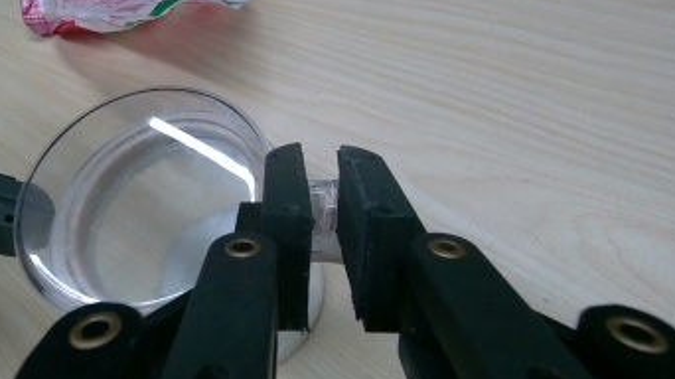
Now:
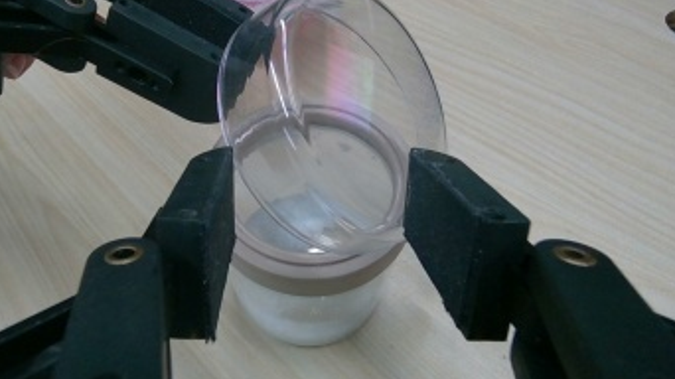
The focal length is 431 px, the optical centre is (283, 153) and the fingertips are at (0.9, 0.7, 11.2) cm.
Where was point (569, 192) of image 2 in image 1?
[523, 134]
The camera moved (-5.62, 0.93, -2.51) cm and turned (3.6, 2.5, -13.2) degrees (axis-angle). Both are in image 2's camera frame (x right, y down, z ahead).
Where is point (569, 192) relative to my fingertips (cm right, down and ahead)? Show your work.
In image 1: (523, 134)
Lens distortion: small
Corrected for the turn = (523, 134) rotated by (-3.6, -2.5, 13.2) degrees = (495, 213)
Parallax in x = 495 - 569 = -74 px
Pixels from centre = 495 - 283 = 212 px
Depth = (focal length · move right - pixels from centre · move ahead) / parallax = (431 · (-5.62) - 212 · (-2.51)) / (-74) = (-2422.22 - (-532.12)) / (-74) = -1890.1 / (-74) = 25.5 cm
Right of the camera ≈ 17.1 cm
Down from the camera ≈ 2.3 cm
From the fingertips = (right, down, depth) - fingertips = (17.1, 2.3, 25.5) - (0.9, 0.7, 11.2) = (16.2, 1.6, 14.3) cm
Between the fingers? no
